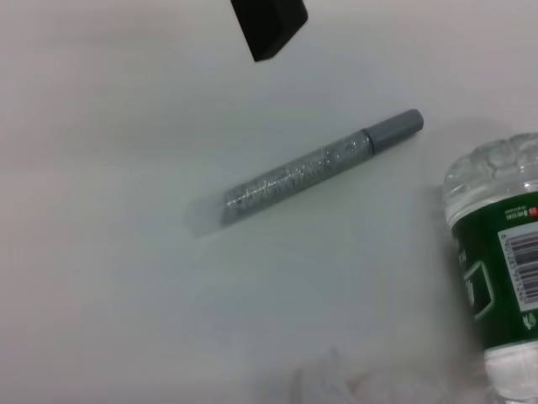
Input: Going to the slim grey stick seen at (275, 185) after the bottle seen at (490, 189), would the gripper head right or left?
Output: Left.
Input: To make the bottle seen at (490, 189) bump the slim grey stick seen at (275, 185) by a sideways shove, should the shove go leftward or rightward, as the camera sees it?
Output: Leftward.
